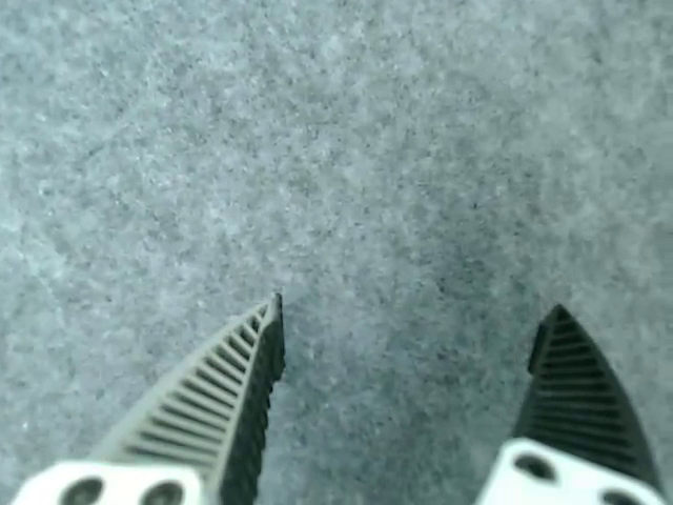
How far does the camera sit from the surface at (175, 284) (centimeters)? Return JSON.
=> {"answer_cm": 13.5}
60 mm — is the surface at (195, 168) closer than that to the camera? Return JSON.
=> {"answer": false}
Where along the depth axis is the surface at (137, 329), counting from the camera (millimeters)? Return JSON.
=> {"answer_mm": 134}
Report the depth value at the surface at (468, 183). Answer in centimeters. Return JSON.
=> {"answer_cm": 14.5}
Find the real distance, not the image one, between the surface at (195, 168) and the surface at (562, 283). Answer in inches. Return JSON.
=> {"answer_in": 4.6}
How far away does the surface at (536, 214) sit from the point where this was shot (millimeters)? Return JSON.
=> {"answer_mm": 148}
